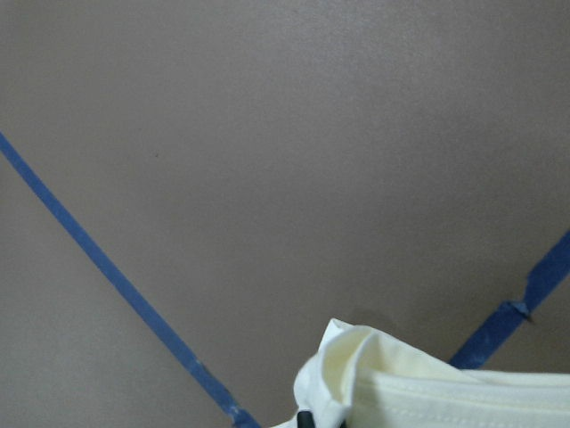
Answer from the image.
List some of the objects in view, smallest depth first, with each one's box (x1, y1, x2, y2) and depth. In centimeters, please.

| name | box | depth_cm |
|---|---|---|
| blue tape | [450, 232, 570, 369] | 15.7 |
| blue tape | [0, 133, 260, 428] | 23.3 |

